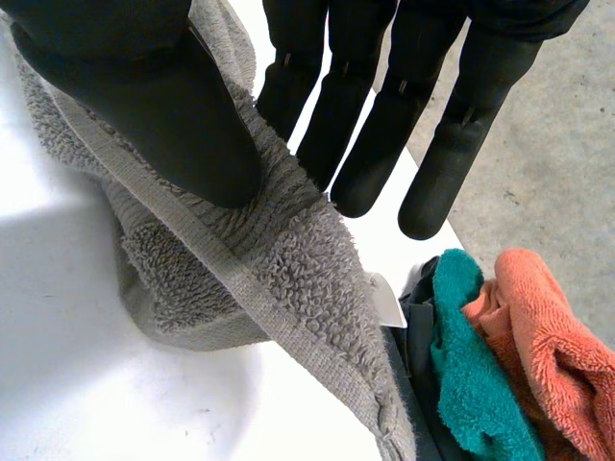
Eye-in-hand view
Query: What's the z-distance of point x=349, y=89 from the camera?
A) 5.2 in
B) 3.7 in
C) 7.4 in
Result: A
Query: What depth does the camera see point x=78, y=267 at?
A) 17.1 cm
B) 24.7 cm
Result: A
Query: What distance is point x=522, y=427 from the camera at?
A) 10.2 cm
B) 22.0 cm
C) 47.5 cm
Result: B
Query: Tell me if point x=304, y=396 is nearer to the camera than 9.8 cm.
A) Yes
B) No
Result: B
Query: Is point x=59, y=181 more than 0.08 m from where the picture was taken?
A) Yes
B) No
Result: A
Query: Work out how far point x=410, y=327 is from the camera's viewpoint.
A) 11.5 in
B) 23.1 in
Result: A
